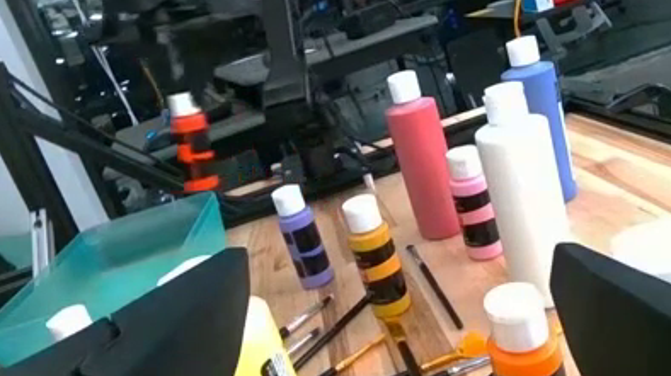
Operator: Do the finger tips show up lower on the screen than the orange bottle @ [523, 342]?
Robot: no
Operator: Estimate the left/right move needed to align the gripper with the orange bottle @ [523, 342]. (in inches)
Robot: 2.5 to the right
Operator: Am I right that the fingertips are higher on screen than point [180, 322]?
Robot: yes
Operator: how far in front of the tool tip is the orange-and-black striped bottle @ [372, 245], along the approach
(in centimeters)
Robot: 27.7
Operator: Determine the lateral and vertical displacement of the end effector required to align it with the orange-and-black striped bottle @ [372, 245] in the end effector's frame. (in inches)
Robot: 0.1 to the left and 5.7 down
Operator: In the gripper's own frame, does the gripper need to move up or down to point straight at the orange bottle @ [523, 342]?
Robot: down
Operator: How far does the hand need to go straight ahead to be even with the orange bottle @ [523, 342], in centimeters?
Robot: 10.9
